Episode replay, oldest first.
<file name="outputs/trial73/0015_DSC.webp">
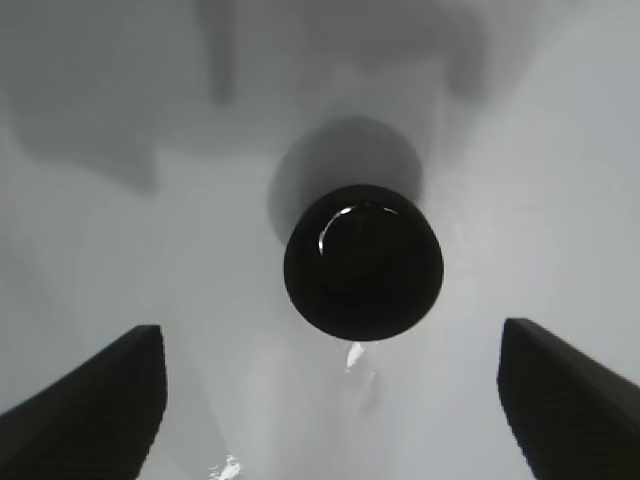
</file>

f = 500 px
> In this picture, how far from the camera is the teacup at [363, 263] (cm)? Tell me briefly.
18.8 cm or so.
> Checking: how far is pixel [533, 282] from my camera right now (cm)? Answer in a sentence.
Pixel [533, 282] sits about 20.4 cm away.
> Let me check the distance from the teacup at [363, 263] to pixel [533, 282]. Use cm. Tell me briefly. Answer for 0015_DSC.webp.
About 7.3 cm.
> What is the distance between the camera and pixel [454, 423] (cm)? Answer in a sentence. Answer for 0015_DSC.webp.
The camera is 22.9 cm from pixel [454, 423].
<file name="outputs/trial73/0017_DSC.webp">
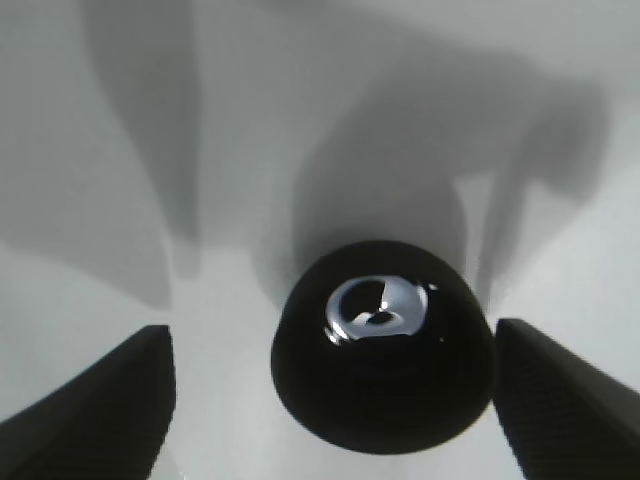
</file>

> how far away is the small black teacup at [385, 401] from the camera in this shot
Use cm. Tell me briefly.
Roughly 13.1 cm from the viewpoint.
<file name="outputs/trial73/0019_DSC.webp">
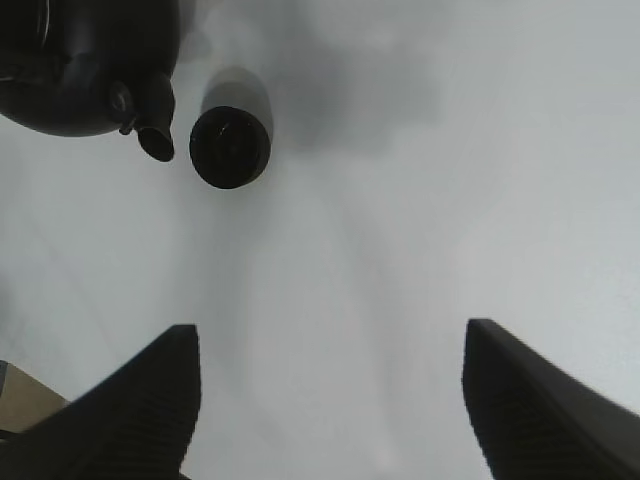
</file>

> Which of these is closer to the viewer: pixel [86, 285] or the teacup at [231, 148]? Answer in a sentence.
Pretty sure it's the teacup at [231, 148].
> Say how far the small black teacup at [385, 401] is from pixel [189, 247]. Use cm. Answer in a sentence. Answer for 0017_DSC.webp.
My estimate is 6.7 cm.
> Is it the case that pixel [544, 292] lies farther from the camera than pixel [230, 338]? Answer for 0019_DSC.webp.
No
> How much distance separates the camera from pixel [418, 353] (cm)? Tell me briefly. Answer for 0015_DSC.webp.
Maybe 21.7 cm.
